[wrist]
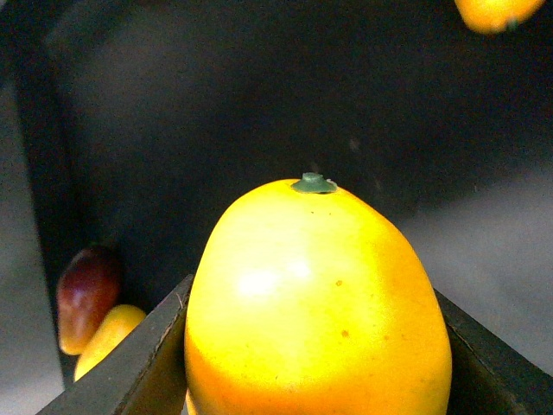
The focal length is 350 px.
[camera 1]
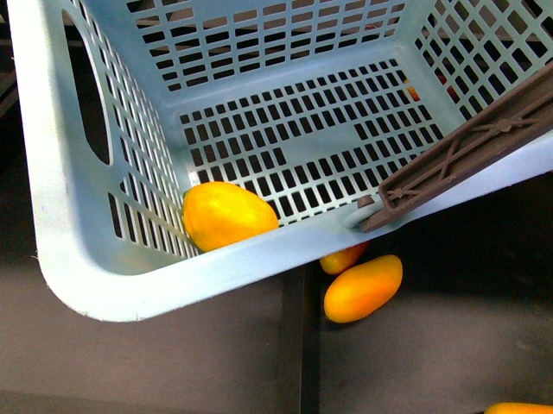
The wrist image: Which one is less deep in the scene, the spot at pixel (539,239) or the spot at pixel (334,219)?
the spot at pixel (334,219)
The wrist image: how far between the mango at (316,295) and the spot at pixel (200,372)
2.9 centimeters
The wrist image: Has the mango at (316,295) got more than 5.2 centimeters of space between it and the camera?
yes
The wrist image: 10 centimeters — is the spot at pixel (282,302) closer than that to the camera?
yes
